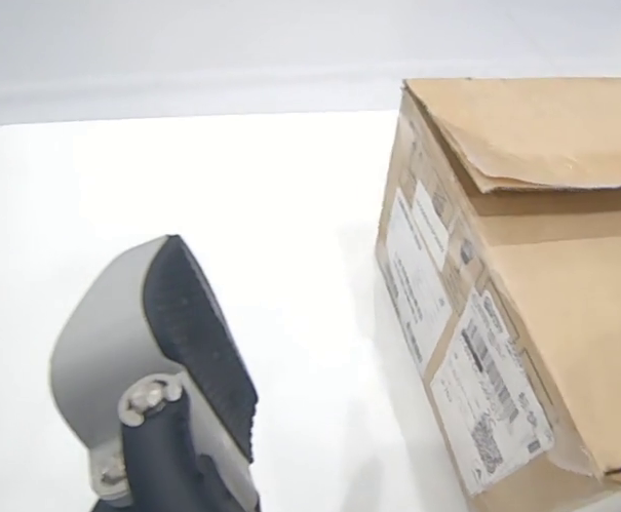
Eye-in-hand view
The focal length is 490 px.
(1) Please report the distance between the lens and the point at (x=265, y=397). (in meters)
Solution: about 0.35 m
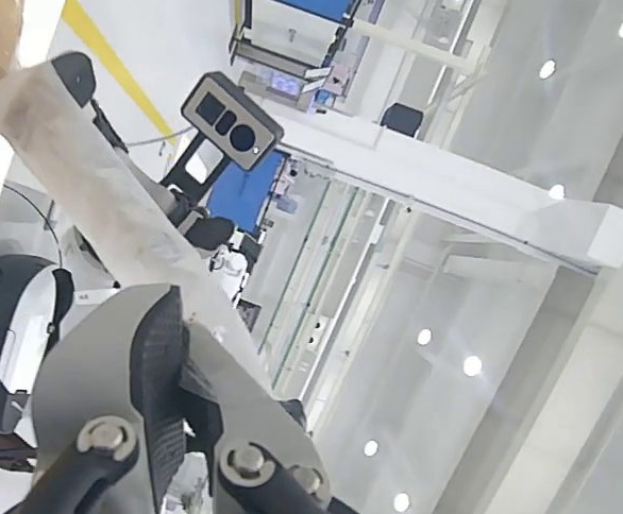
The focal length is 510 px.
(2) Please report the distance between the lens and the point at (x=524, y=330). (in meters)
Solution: about 5.56 m
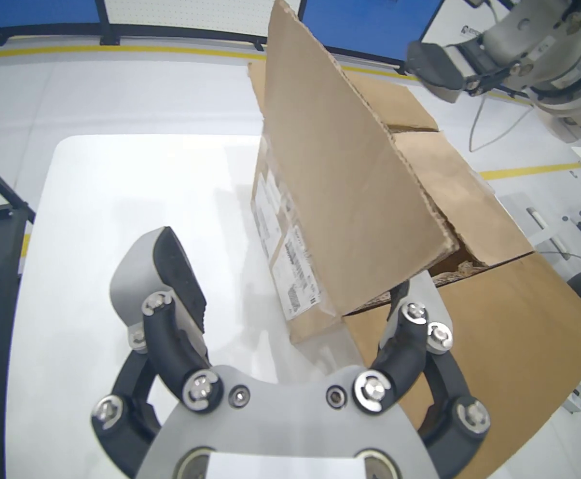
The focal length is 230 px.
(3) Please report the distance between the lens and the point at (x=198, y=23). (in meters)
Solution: about 1.70 m
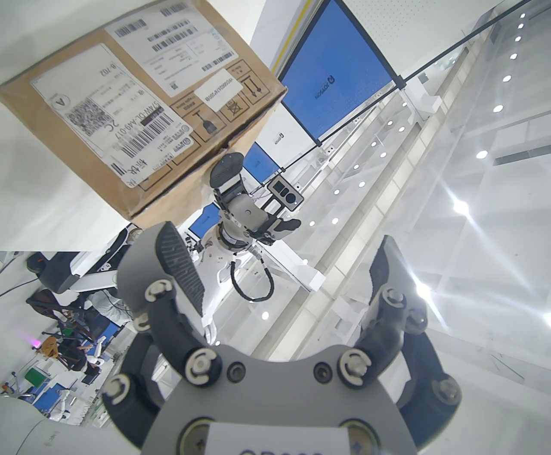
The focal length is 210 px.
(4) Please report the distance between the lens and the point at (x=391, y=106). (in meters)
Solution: about 6.41 m
